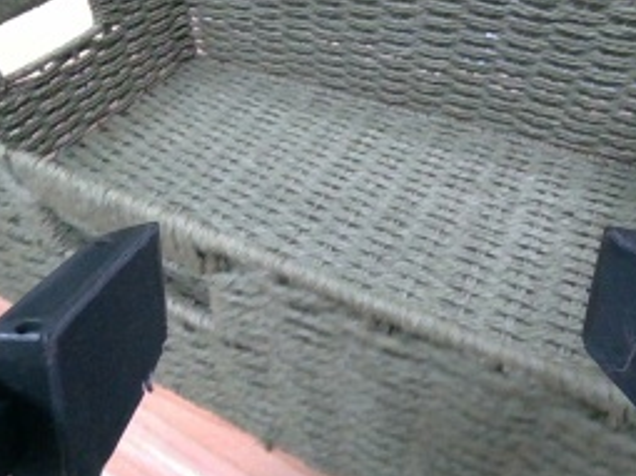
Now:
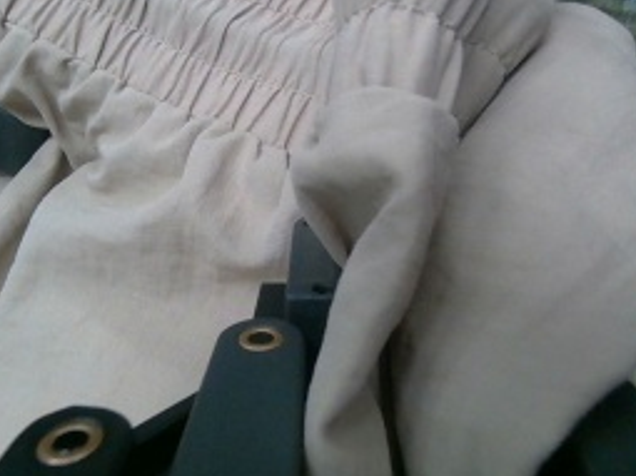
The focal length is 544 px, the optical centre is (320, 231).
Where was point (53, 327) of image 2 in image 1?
out of view
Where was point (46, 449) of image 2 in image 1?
on the gripper
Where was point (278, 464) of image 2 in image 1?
on the gripper
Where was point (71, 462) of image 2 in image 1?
on the gripper
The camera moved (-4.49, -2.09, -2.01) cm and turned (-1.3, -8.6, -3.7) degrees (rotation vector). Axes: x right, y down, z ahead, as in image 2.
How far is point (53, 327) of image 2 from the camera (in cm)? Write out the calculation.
Same point in image 1: out of view, so can't triangulate
Depth ≈ 11.3 cm
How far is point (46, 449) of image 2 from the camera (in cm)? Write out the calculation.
Same point in image 1: it moves with the camera, so can't triangulate
Depth ≈ 5.8 cm
